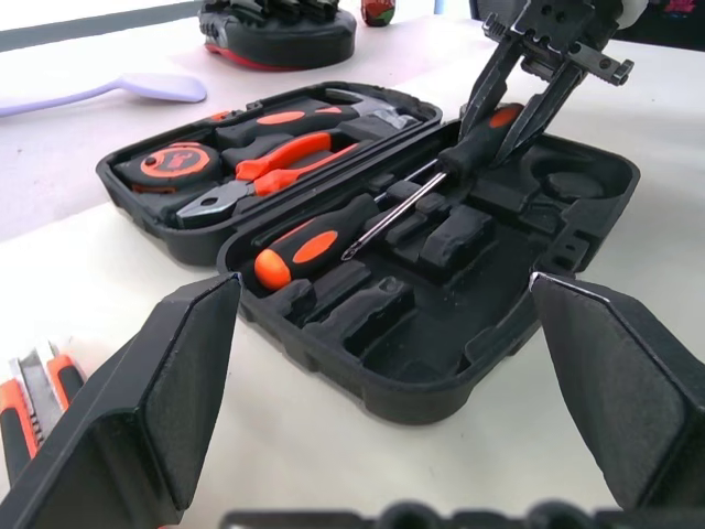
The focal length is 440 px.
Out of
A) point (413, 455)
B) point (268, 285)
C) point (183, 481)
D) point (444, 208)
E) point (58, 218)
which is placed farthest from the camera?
point (58, 218)

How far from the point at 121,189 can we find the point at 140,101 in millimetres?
272

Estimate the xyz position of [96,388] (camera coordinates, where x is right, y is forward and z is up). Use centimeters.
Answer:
(-3.6, 6.1, -1.7)

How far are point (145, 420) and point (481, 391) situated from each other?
149 millimetres

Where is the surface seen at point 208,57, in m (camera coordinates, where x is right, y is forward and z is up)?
(-0.202, 0.611, 0.298)

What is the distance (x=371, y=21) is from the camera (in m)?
0.74

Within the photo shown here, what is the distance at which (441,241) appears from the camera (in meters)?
0.22

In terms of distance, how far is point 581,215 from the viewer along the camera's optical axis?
0.778 ft

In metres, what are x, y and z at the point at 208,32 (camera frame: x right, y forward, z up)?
(-0.192, 0.581, 0.317)

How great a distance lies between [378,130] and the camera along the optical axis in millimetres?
336

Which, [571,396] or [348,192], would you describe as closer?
[571,396]

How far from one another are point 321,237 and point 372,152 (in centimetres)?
9.5

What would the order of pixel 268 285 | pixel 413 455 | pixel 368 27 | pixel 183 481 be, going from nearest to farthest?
pixel 183 481 → pixel 413 455 → pixel 268 285 → pixel 368 27

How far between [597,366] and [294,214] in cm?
19.0

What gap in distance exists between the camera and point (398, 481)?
0.15 meters

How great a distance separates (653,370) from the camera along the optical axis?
63 millimetres

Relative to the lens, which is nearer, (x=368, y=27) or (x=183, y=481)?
(x=183, y=481)

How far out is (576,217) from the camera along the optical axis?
0.24m

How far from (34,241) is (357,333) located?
0.739 feet

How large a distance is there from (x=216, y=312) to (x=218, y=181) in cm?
22.2

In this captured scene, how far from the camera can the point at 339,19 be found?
0.58 metres

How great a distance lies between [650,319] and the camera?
0.07 m

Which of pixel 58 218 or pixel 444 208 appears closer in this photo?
pixel 444 208
